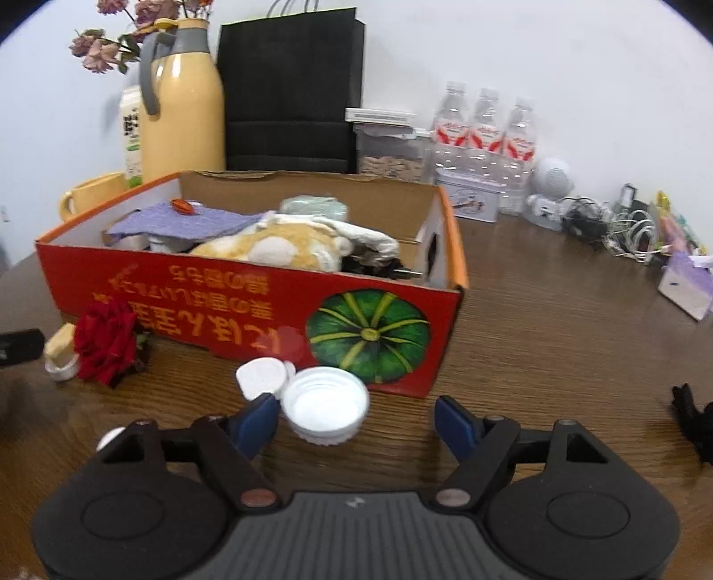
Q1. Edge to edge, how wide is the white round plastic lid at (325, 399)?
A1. Approx. 3.5 cm.

